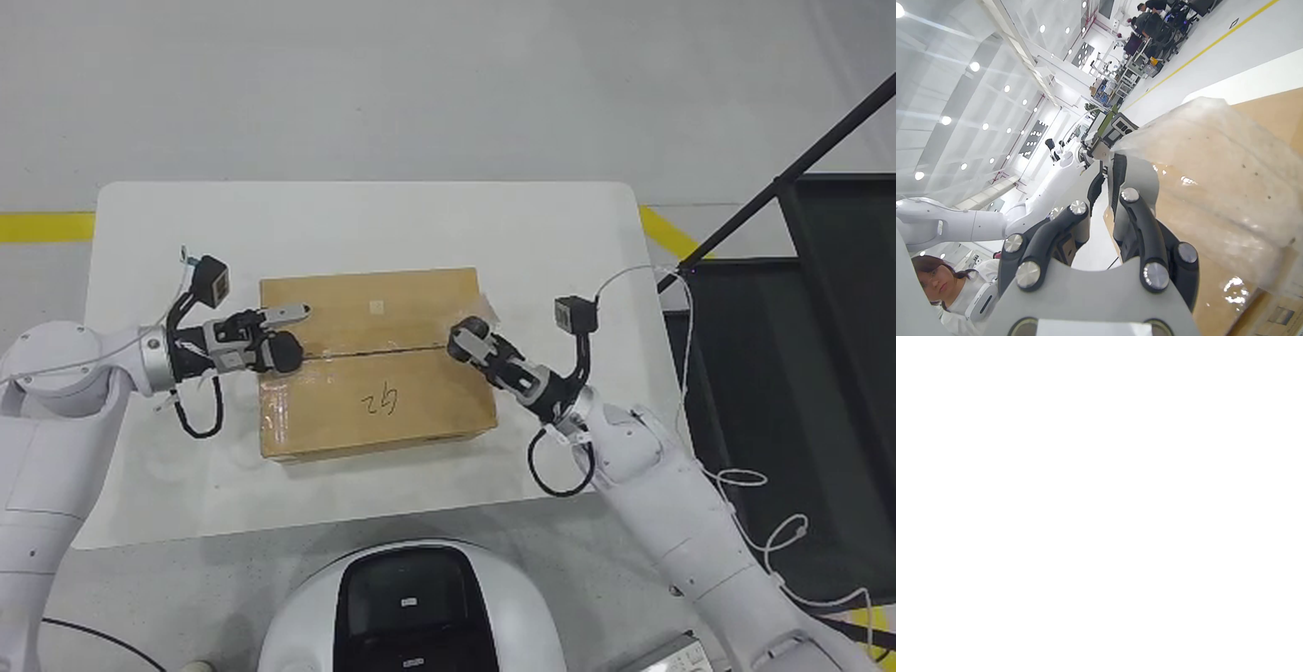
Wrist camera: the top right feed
In this image, the depth of point column 1038, row 11 is roughly 13.5 feet.
distance from point column 960, row 282 to point column 1038, row 11 is roughly 19.4 feet
Weighing point column 983, row 197 against point column 963, row 15 for camera distance, the nearer is point column 963, row 15.
The depth of point column 960, row 282 is 2.5 feet.
distance from point column 983, row 197 to point column 1171, row 66 is roughly 23.6 feet
From the lens, point column 1171, row 91 is about 8.6 feet away.
Between point column 1171, row 91 and point column 963, row 15, the distance is 14.2 feet.
The difference in camera distance, point column 1171, row 66 minus point column 1253, row 56, is 6.4 feet.
